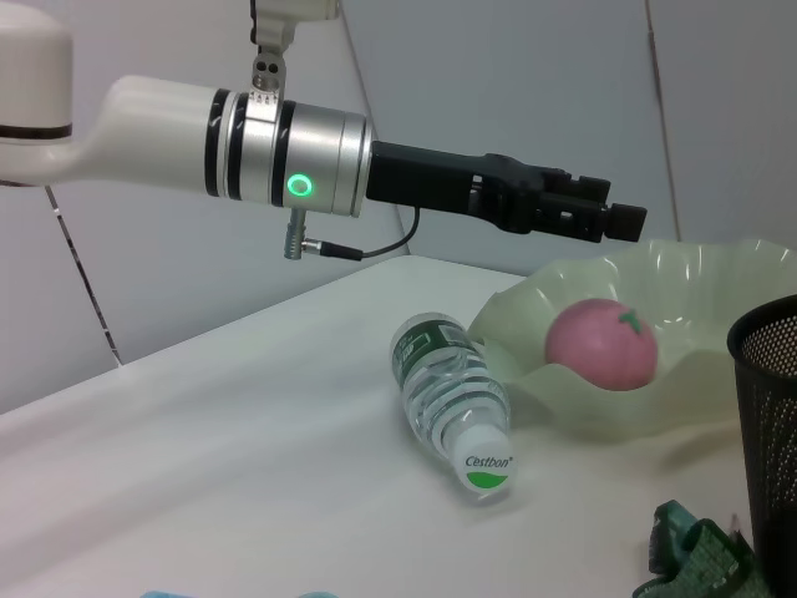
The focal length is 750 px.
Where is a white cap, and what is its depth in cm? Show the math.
Position in the image: (482, 460)
Endpoints: (468, 428), (498, 490)
Size in the image = sqrt((498 - 468)**2 + (490 - 428)**2) = 69 px
True size ~ 3.4 cm
Distance = focal length * true size / size in the image = 750 * 3.4 / 69 = 37.0 cm
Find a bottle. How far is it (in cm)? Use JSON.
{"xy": [455, 404], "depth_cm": 40.9}
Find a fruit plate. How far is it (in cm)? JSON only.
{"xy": [688, 289], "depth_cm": 53.2}
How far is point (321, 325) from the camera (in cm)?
74.6
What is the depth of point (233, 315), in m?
0.866
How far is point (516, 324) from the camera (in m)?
0.515
